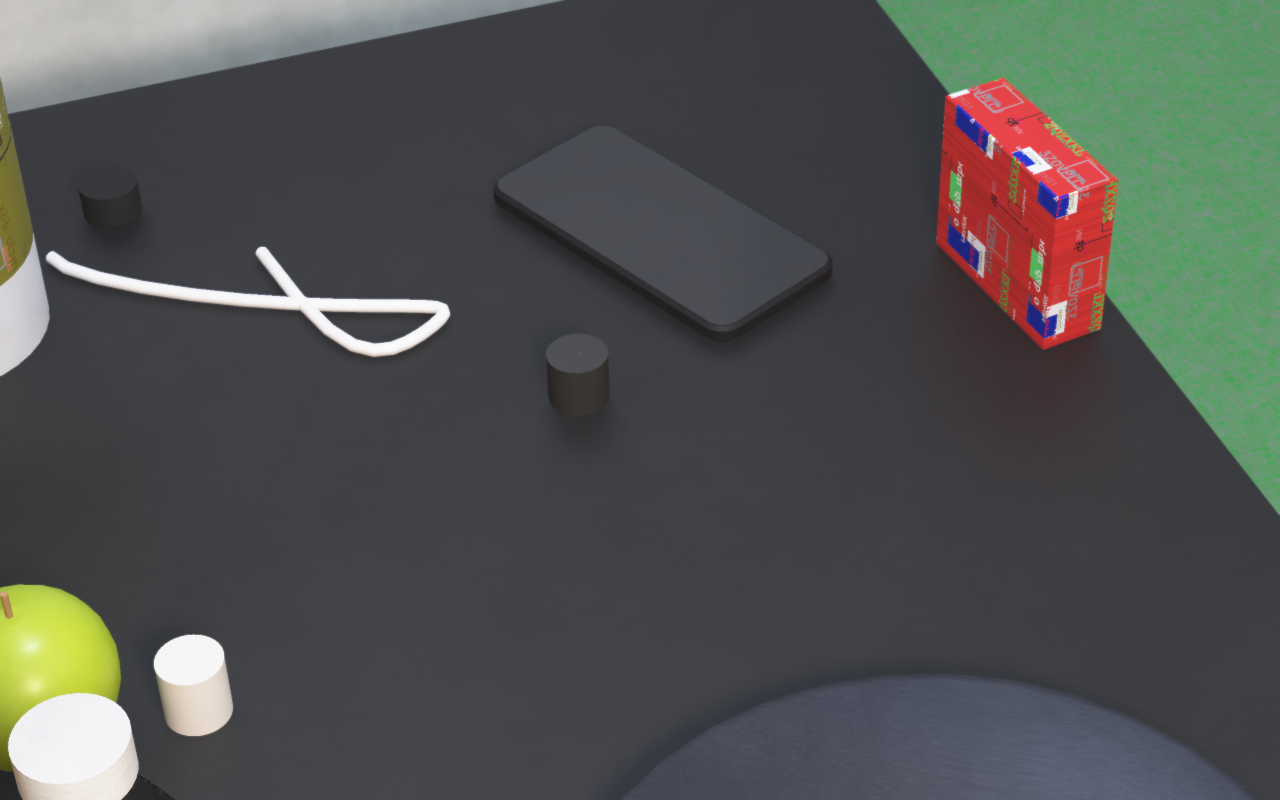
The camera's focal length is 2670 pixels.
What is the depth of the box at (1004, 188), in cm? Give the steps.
Physical size ≈ 9.2 cm
Edges: (944, 128), (1105, 289)
Size in the image = √((1105 - 944)² + (289 - 128)²) = 228 px
Depth = focal length × physical size / size in the image = 2670 × 9.2 / 228 = 107.7 cm
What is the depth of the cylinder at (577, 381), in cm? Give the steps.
Physical size ≈ 3.2 cm
Edges: (576, 334), (579, 415)
Size in the image = √((579 - 576)² + (415 - 334)²) = 81 px
Depth = focal length × physical size / size in the image = 2670 × 3.2 / 81 = 105.5 cm
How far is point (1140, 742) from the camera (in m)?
0.874
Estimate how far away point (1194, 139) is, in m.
2.687
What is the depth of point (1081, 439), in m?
1.021
